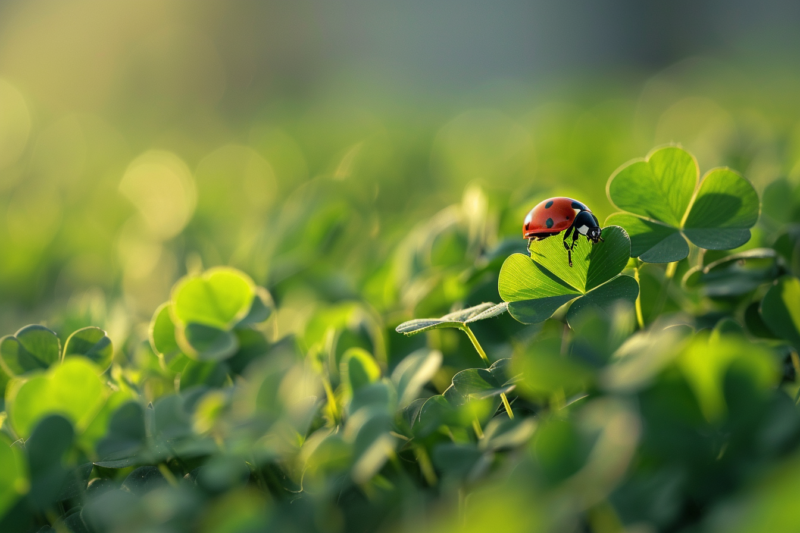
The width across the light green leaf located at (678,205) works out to 13 mm.
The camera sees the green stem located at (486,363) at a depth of 79 mm.
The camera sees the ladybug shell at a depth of 87 mm.
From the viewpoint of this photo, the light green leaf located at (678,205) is 84 mm away.
